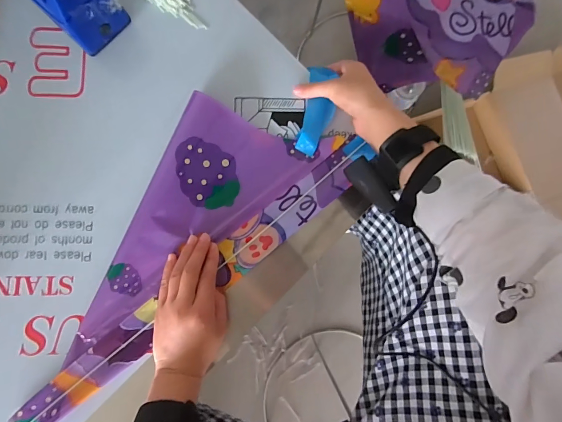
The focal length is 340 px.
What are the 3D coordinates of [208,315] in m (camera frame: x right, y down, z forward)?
(-0.080, 0.115, 0.382)

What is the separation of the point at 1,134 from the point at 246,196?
1.035ft

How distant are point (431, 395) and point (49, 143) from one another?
540mm

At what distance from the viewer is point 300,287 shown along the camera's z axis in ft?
2.931

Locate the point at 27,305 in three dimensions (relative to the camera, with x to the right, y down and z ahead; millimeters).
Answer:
(-305, 113, 415)

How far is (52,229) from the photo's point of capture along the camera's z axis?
0.424m

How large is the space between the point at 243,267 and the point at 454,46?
1.477ft

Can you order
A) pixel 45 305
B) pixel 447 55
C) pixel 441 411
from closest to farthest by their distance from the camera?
pixel 441 411 < pixel 45 305 < pixel 447 55

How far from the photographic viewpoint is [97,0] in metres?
0.383

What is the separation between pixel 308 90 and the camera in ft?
1.417

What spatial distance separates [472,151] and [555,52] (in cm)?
46.4

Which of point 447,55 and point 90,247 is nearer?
point 90,247

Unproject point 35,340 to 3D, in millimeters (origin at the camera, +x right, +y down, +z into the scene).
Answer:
(-292, 154, 411)

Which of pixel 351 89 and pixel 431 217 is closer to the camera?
pixel 431 217

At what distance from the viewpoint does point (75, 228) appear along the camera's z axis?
424 millimetres

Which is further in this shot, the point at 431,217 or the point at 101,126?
the point at 101,126

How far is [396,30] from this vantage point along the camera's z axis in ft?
1.729

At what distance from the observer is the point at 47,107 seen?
43.0 centimetres

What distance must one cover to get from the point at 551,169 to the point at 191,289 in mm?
1166

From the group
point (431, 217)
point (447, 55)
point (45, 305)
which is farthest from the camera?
point (447, 55)

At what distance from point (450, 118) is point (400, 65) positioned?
347 millimetres

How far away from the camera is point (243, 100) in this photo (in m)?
0.447

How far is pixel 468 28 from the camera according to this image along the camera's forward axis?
505 millimetres
